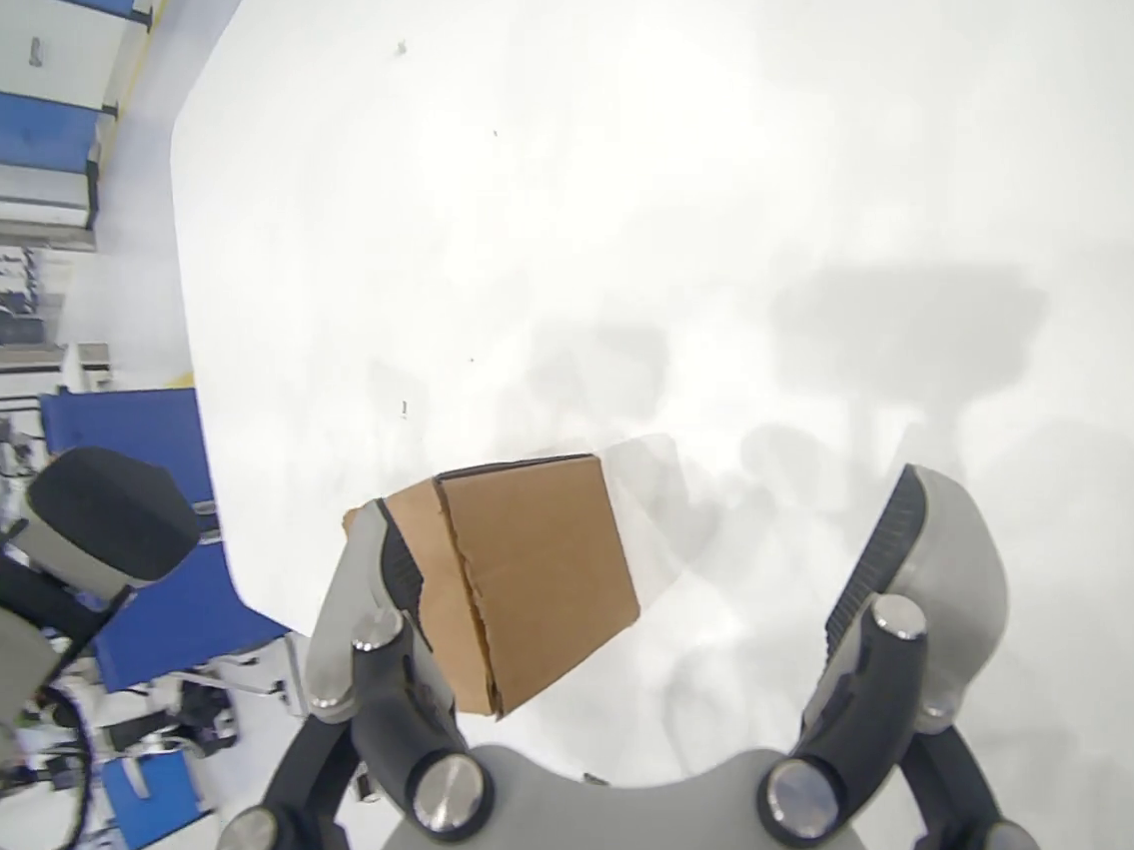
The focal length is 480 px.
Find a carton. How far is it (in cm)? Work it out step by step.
Pixel: (540, 564)
Edge pixels: (488, 464), (551, 684)
Size in the image = √((551 - 488)² + (684 - 464)²) = 229 px
True size ≈ 8.3 cm
Distance from the camera = focal length × true size / size in the image = 480 × 8.3 / 229 = 17.4 cm
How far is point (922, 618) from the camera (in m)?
0.070
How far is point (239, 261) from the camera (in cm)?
45.3
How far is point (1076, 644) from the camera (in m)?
0.129
